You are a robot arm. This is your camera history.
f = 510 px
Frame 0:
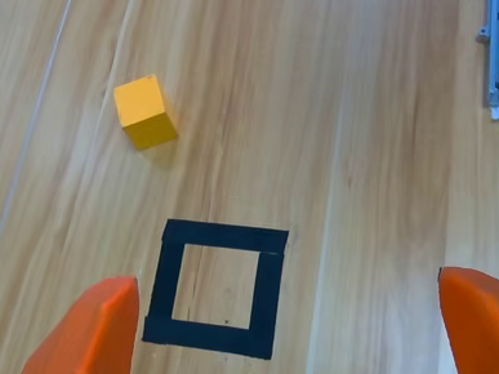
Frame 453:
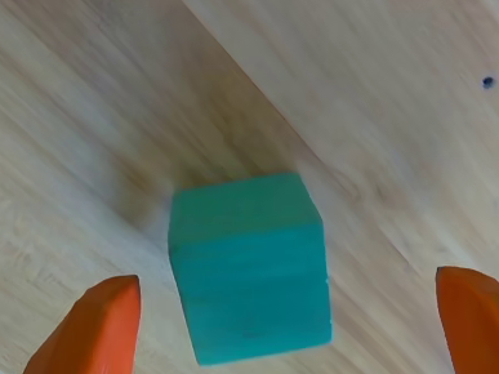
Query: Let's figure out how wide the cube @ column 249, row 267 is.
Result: 1.6in
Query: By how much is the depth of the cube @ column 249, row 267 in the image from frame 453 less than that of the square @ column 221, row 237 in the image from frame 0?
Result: 11.0in
